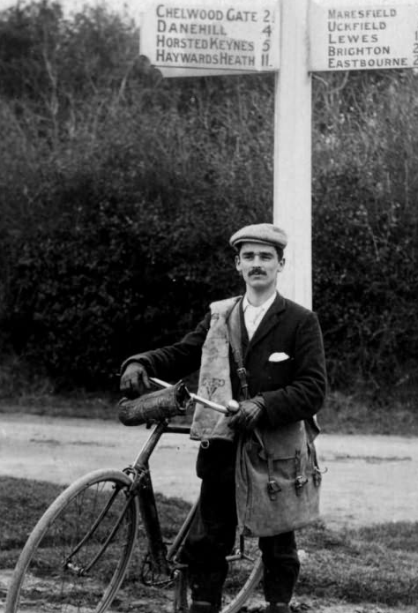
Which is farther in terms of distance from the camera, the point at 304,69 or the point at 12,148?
the point at 12,148

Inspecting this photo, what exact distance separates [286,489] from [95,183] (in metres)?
10.4

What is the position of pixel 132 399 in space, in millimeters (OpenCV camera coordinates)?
(-302, 370, 4761)

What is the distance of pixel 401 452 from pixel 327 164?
413 centimetres

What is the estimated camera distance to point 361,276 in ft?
43.0

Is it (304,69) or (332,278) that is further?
(332,278)

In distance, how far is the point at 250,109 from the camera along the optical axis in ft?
52.5

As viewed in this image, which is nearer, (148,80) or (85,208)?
(85,208)

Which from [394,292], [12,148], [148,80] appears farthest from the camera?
[148,80]

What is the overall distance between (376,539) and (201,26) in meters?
3.15

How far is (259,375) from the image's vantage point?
468cm

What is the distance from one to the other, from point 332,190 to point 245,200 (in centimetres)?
103

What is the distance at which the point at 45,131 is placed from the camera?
64.7 ft

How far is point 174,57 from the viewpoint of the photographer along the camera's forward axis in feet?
18.9

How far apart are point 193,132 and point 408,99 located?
2.74 meters

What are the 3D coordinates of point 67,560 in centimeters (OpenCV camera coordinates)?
(-53, 94, 446)

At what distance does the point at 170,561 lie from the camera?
473cm

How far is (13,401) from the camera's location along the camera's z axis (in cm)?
1458

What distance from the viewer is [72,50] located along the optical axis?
24417 mm

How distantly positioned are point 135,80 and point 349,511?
52.9 feet

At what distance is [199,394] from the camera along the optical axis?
4.68 metres

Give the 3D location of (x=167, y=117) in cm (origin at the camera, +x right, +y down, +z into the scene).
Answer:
(-54, -242, 1542)

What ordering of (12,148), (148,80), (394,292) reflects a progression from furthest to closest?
1. (148,80)
2. (12,148)
3. (394,292)
